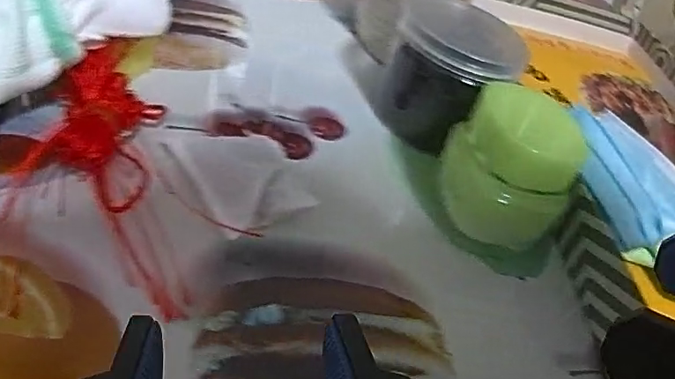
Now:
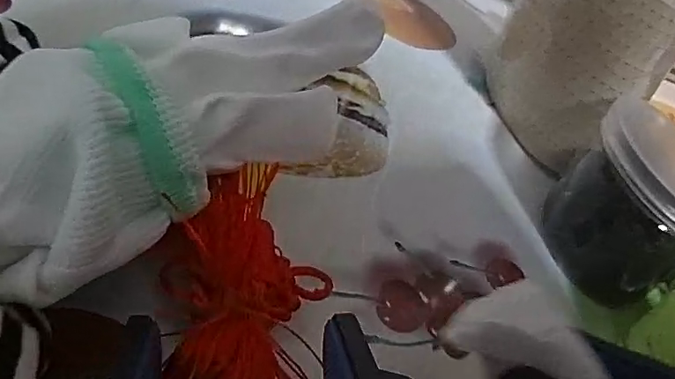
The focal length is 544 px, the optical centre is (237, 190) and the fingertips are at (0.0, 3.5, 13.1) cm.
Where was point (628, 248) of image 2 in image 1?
[431, 99]
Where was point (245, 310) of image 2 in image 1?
[99, 111]
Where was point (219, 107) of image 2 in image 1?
[82, 0]
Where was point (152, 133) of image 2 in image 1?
[46, 15]
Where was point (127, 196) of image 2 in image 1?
[34, 48]
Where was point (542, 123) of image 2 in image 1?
[384, 35]
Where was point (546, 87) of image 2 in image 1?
[381, 6]
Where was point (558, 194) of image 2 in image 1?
[384, 76]
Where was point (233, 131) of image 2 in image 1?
[92, 14]
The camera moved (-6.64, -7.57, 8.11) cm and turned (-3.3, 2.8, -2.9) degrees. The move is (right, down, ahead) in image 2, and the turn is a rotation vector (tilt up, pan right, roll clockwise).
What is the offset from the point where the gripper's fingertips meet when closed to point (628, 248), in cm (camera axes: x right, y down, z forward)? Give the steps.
Same point in image 1: (431, 99)
Lens distortion: too large to triangulate
Depth ~ 16.6 cm
Right of the camera ~ 14.8 cm
Down from the camera ~ 2.2 cm
From the fingertips = (right, down, depth) - fingertips = (14.8, 2.2, 16.6) - (0.0, 3.5, 13.1) = (14.8, -1.3, 3.5) cm
Is that point where the fingertips would close? no
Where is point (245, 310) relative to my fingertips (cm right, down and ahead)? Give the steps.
Same point in image 1: (99, 111)
Lens distortion: small
Corrected for the turn = (99, 111) rotated by (3.3, -2.8, 2.9) degrees = (74, 70)
Disparity in y = 70 - 310 = -240 px
Pixels from centre = 70 - 190 = -120 px
Depth = (focal length * move down - pixels from centre * move ahead) / disparity = (544 * (-7.57) - (-120) * 8.11) / (-240) = (-4118.08 - (-973.2)) / (-240) = -3144.88 / (-240) = 13.1 cm
Right of the camera = (x - centre x) * depth / focal length = (245 - 237) * 13.1 / 544 = 0.2 cm
Down from the camera = (y - centre y) * depth / focal length = (310 - 190) * 13.1 / 544 = 2.9 cm
From the fingertips = (right, down, depth) - fingertips = (0.2, 2.9, 13.1) - (0.0, 3.5, 13.1) = (0.2, -0.6, 0.0) cm
Is that point where the fingertips would close? yes
